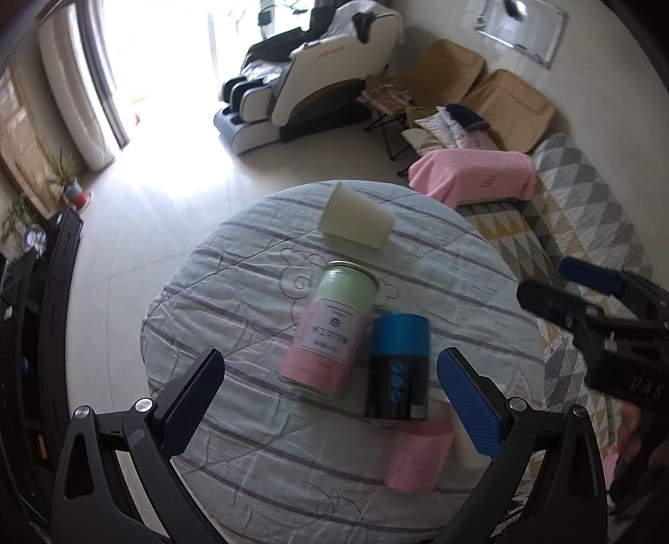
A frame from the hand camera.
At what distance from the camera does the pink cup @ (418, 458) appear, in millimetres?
186mm.
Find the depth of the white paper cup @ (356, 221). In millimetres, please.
313mm.
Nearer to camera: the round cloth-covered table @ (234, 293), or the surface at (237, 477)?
The surface at (237, 477).
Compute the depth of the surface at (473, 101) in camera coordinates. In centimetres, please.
110cm.
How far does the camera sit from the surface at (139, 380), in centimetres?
84cm.
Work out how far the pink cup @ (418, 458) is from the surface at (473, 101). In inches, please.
67in.
